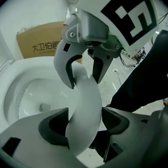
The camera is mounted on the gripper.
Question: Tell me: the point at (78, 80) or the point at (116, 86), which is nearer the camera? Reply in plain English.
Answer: Of the point at (116, 86) and the point at (78, 80), the one nearer the lens is the point at (78, 80).

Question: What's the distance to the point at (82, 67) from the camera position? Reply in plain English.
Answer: The camera sees the point at (82, 67) at a depth of 14.9 cm.

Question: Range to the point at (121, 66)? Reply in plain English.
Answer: The camera depth at the point at (121, 66) is 125.4 cm.

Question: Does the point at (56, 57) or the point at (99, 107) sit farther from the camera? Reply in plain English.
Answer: Looking at the point at (56, 57) and the point at (99, 107), the one further back is the point at (99, 107).

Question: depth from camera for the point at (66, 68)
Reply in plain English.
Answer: The distance between the lens and the point at (66, 68) is 8.2 cm.

